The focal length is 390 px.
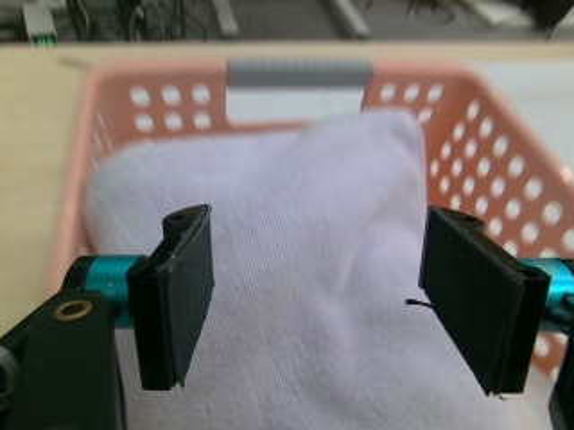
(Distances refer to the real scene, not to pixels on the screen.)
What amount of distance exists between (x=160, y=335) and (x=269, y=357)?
12.4 centimetres

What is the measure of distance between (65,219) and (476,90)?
0.216 meters

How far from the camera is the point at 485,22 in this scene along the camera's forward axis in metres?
2.036

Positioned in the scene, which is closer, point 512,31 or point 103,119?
point 103,119

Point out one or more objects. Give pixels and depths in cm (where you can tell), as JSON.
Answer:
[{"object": "basket", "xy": [519, 169], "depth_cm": 19.8}, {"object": "towel", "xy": [304, 269]}, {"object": "grey handle bar", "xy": [300, 72], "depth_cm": 20.6}]

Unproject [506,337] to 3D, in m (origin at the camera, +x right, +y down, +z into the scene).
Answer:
(0.041, 0.023, 0.073)

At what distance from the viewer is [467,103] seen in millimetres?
228

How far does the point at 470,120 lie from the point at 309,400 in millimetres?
177

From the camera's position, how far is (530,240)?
194 millimetres

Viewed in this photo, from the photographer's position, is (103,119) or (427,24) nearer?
(103,119)

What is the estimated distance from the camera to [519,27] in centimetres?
203.2

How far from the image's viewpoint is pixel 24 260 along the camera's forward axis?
0.750 feet

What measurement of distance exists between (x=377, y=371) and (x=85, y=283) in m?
0.152

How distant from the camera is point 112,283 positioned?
0.075 metres

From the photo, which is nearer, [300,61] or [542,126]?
[300,61]

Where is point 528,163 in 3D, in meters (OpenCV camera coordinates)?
(0.119, -0.025, 0.193)

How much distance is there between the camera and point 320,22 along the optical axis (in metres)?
1.784

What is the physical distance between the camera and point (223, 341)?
180 millimetres
